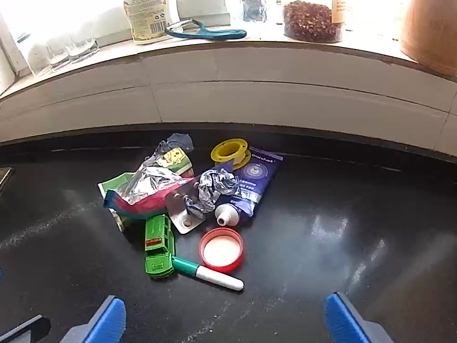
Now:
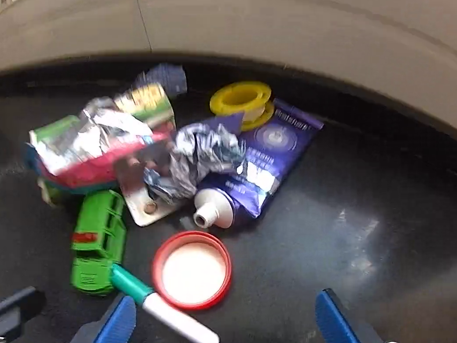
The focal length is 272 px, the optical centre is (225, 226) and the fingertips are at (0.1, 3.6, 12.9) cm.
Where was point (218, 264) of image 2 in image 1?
[235, 244]
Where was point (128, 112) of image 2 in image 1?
[164, 166]
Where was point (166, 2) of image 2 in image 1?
[172, 90]
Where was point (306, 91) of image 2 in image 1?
[270, 139]
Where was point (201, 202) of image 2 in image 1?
[219, 212]
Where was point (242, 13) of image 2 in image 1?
[223, 95]
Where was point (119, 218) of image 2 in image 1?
[170, 230]
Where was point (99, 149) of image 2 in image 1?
[153, 190]
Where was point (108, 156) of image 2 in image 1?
[160, 193]
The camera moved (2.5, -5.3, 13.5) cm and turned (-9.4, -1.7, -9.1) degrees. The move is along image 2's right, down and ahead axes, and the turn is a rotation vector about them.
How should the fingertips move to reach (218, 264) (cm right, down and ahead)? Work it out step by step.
Match in image 1: (235, 244)
Lens distortion: small
Corrected for the turn = (235, 244) rotated by (9.4, 1.7, 9.1) degrees = (244, 201)
Parallax in y = 201 - 264 = -63 px
Pixels from centre = 201 - 226 = -25 px
Depth = (focal length * move down - pixels from centre * move ahead) / parallax = (272 * (-5.3) - (-25) * 13.5) / (-63) = (-1441.6 - (-337.5)) / (-63) = -1104.1 / (-63) = 17.5 cm
Right of the camera = (x - centre x) * depth / focal length = (218 - 225) * 17.5 / 272 = -0.5 cm
Down from the camera = (y - centre y) * depth / focal length = (264 - 226) * 17.5 / 272 = 2.4 cm
From the fingertips = (right, down, depth) - fingertips = (-0.5, 2.4, 17.5) - (0.1, 3.6, 12.9) = (-0.6, -1.2, 4.6) cm
Between the fingers? no
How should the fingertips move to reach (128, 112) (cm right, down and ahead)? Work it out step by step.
Match in image 1: (164, 166)
Lens distortion: too large to triangulate
Estimated depth ≈ 19.4 cm
Right of the camera ≈ -7.8 cm
Down from the camera ≈ -9.1 cm
From the fingertips = (right, down, depth) - fingertips = (-7.8, -9.1, 19.4) - (0.1, 3.6, 12.9) = (-7.9, -12.7, 6.5) cm
Between the fingers? no
